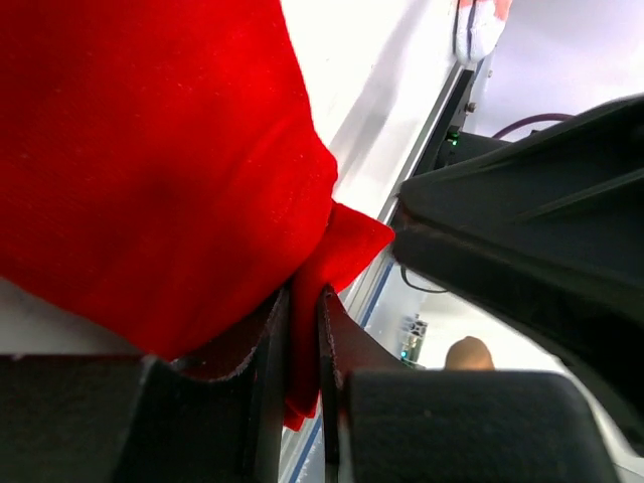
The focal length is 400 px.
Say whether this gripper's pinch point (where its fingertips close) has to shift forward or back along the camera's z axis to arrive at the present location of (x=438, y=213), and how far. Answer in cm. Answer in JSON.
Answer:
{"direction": "back", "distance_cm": 2.5}

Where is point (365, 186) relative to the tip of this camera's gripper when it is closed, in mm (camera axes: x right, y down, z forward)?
(31, -49, 69)

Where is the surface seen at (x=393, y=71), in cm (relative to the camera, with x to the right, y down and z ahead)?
(3.8, -8.9, 20.3)

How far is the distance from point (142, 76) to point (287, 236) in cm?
6.1

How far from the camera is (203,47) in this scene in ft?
0.243

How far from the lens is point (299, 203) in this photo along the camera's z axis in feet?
0.389

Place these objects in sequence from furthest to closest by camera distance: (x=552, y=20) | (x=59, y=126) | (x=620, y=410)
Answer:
(x=552, y=20)
(x=620, y=410)
(x=59, y=126)

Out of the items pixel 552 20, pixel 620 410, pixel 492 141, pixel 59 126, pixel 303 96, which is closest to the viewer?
pixel 59 126

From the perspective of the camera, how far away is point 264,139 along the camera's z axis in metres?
0.097

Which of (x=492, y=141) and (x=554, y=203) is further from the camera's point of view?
(x=492, y=141)

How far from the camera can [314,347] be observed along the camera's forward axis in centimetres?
12.4

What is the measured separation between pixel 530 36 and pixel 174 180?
1.933 feet

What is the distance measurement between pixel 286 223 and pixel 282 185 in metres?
0.011

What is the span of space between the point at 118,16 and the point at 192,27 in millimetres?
14

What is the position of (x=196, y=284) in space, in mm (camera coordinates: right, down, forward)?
(-29, 9, 91)

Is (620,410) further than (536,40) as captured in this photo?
No

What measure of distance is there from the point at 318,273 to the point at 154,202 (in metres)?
0.073

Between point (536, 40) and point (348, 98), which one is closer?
point (348, 98)

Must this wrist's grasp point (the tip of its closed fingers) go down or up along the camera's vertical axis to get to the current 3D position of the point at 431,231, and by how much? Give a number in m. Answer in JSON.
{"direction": "up", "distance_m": 0.022}

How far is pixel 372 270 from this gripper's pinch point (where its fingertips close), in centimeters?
15.1

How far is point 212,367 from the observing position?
0.228ft

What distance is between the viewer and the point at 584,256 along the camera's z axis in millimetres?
111

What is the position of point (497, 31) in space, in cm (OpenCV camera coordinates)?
(14.3, -17.1, 31.4)

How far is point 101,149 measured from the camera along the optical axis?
61 mm

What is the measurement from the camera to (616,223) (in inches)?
4.47

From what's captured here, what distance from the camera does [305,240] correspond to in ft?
0.418

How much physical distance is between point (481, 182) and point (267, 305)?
0.256 feet
